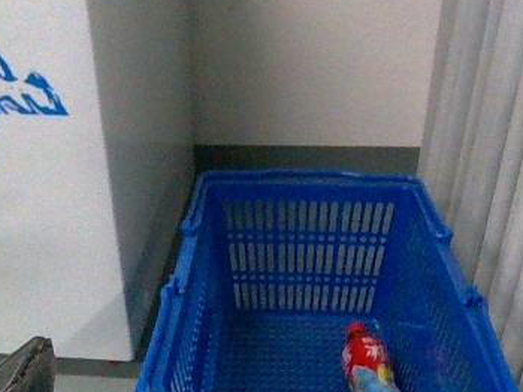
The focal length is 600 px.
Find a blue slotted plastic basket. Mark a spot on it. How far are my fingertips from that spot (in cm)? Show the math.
Where the fingertips would meet: at (292, 361), depth ≈ 10.0 cm
Blue slotted plastic basket: at (293, 253), depth ≈ 90.5 cm
Ahead = object depth - fingertip depth = 90.5 - 10.0 = 80.5 cm
Right of the fingertips ≈ 6.5 cm
Down from the fingertips ≈ 1.8 cm
Straight-line distance = √(ahead² + right² + down²) = √(80.5² + 6.5² + 1.8²) = 80.8 cm
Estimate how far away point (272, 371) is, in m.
0.85
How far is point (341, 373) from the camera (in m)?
0.85
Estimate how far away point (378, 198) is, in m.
0.84
